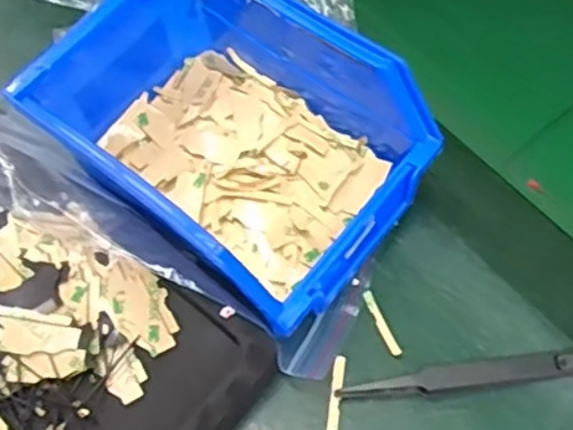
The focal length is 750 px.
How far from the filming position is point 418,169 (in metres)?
0.31

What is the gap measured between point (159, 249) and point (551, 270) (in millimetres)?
169

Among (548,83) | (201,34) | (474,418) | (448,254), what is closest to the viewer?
(474,418)

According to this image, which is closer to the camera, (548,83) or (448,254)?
(448,254)

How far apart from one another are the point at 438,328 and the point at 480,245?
44 millimetres

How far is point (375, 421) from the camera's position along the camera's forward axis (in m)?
0.30

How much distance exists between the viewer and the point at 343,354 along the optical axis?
0.31 meters

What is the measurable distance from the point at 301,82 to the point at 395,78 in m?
0.06

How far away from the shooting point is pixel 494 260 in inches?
12.96

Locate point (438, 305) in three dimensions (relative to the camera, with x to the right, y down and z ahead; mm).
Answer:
(65, 39, 321)

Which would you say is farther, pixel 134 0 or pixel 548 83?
pixel 548 83

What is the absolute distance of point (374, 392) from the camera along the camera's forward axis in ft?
0.97

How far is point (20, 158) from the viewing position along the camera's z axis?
1.111ft

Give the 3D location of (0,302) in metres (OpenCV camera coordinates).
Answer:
(-0.118, 0.036, 0.312)

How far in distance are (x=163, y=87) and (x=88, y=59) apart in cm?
5.4

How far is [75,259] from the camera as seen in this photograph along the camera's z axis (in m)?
0.32

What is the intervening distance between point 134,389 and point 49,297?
52 millimetres

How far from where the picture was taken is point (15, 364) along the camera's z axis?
0.30 m

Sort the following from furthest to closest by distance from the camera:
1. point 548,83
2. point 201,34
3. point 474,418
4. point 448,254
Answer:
1. point 548,83
2. point 201,34
3. point 448,254
4. point 474,418

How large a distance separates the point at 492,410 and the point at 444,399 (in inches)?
0.78

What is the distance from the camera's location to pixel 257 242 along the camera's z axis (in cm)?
32.0

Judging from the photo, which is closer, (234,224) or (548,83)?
(234,224)

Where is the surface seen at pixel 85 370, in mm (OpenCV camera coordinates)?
(-80, 62, 299)
